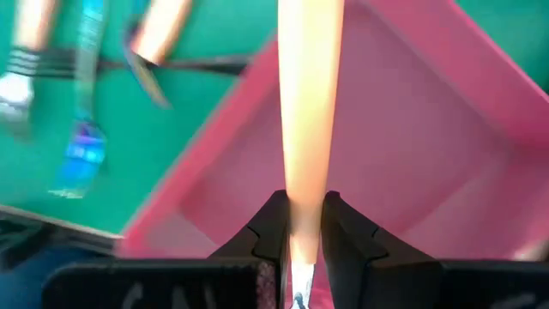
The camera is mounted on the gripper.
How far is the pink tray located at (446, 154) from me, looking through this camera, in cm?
22.3 centimetres, roughly.
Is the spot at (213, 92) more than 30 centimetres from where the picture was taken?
No.
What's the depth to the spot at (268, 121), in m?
0.232 metres or so.
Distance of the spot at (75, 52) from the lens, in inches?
9.1 inches or so.
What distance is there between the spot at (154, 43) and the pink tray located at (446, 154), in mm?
approx 248 millimetres
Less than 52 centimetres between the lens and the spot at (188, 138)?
Yes.
